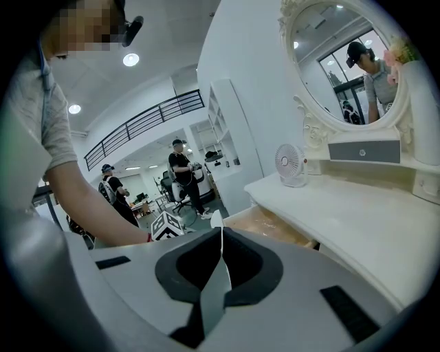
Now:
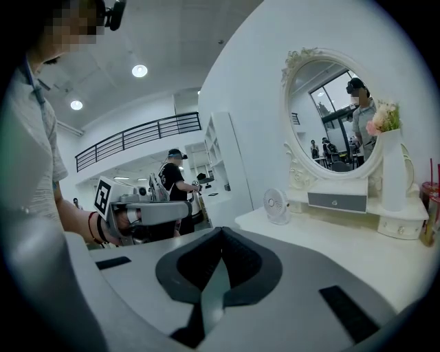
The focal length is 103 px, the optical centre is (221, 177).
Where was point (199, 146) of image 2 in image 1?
[204, 124]
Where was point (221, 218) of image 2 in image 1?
[231, 191]
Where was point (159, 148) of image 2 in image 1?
[164, 132]
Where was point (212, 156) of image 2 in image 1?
[218, 130]
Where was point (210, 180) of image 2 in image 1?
[218, 157]
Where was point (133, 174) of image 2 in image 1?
[143, 163]
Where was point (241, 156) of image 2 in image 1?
[248, 124]
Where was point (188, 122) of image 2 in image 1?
[190, 100]
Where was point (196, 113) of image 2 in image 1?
[198, 91]
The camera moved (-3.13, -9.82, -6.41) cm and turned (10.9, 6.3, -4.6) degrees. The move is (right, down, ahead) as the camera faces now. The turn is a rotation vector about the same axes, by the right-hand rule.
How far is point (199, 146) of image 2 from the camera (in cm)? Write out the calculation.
Match in image 1: (204, 124)
Lens distortion: small
Corrected for the turn = (204, 124) rotated by (-10.9, -6.3, 4.6) degrees = (197, 144)
Shift in x = 197 - 199 = -2 px, too small to triangulate
Estimated depth ≈ 367.3 cm
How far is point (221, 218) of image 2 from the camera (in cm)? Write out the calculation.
Match in image 1: (231, 191)
Lens distortion: small
Corrected for the turn = (231, 191) rotated by (-10.9, -6.3, 4.6) degrees = (218, 212)
Shift in y = 212 - 218 = -6 px, too small to triangulate
Estimated depth ≈ 127.9 cm
